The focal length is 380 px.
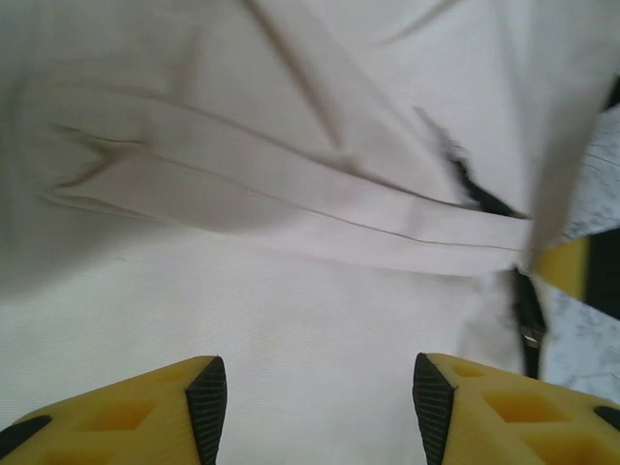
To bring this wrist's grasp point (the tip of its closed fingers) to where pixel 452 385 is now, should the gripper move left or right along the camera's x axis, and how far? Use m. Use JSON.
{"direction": "right", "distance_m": 0.025}

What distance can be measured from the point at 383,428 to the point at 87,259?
0.549ft

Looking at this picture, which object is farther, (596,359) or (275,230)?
(596,359)

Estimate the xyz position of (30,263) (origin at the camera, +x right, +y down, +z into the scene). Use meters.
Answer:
(-0.096, 0.010, 0.126)

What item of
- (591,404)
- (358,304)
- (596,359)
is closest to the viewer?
(591,404)

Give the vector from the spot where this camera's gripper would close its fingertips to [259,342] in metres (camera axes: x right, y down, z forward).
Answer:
(-0.026, 0.014, 0.072)

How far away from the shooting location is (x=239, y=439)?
0.536 feet

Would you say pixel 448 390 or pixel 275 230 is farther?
pixel 275 230

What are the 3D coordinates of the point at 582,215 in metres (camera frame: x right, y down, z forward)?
(0.219, -0.014, 0.304)

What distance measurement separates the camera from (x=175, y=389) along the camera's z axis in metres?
0.073

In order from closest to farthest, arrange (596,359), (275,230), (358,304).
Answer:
(275,230), (358,304), (596,359)

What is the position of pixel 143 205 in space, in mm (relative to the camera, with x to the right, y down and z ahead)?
(-63, -10, 140)

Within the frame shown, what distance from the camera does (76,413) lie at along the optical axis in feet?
0.213

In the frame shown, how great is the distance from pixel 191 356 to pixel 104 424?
8.3 cm

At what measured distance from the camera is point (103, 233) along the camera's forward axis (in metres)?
0.135

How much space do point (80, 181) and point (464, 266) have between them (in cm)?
18.7

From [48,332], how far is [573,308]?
1.137 ft

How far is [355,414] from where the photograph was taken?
7.49 inches

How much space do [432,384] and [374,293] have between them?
10.8 centimetres

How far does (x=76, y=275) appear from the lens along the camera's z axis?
132 millimetres

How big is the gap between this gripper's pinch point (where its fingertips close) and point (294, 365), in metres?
0.083

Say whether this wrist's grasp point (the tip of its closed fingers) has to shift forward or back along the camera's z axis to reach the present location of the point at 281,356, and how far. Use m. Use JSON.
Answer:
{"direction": "forward", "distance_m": 0.076}

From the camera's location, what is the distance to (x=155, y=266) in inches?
5.74

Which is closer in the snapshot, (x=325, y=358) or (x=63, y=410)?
(x=63, y=410)

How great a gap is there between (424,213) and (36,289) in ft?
0.538

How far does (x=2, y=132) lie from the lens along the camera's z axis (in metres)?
0.120

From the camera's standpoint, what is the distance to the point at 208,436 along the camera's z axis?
0.266 ft
